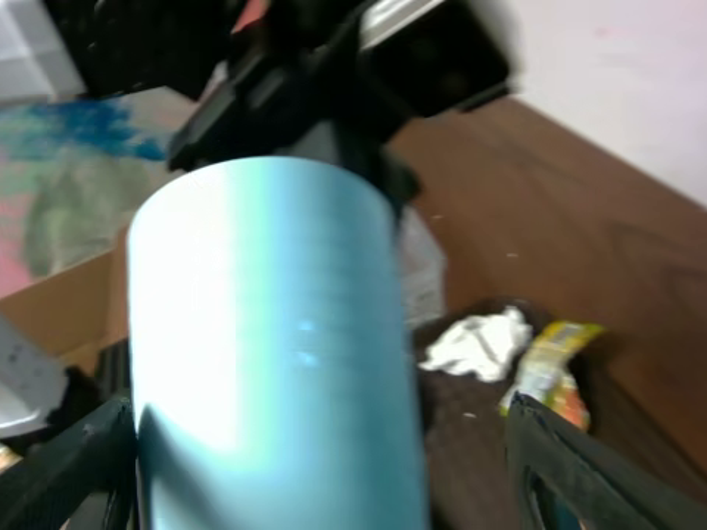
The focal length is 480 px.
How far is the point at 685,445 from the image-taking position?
0.421 meters

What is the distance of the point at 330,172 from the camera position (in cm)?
11.2

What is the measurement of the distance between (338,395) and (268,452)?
0.016 m

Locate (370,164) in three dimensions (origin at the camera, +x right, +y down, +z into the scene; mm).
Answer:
(6, -38, 179)

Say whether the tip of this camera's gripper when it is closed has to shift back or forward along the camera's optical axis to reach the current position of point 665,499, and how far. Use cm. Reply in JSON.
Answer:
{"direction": "back", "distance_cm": 3.3}

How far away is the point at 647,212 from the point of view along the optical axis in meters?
0.615

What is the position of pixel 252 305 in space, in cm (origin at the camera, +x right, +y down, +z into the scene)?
(-2.0, 0.8, 9.3)

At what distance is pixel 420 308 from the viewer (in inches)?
21.36

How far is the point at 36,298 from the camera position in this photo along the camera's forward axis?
95.2 centimetres

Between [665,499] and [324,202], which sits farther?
[324,202]

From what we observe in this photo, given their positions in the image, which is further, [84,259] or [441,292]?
[84,259]

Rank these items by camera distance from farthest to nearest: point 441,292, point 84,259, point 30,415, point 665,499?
point 84,259 > point 441,292 > point 30,415 > point 665,499

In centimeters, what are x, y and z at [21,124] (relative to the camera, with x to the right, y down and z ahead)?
(-60.6, -25.7, 82.9)

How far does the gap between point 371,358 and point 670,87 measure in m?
0.628

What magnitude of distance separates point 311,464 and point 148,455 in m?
0.030

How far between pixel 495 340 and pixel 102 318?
27.46 inches

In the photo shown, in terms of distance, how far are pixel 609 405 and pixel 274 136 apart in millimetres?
424

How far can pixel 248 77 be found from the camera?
167mm

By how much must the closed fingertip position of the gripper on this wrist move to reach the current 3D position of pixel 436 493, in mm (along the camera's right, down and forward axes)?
(81, 173, 344)

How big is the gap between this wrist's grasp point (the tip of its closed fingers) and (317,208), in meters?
0.048

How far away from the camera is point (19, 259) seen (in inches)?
37.43

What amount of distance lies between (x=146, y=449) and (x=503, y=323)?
0.476 meters

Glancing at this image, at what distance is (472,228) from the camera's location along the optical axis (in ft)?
2.219

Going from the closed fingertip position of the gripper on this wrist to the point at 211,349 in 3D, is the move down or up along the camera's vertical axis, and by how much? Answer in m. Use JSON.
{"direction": "up", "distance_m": 0.018}

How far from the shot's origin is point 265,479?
0.274ft

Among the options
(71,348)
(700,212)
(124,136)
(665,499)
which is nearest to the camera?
(665,499)

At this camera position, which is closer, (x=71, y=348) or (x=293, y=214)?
(x=293, y=214)
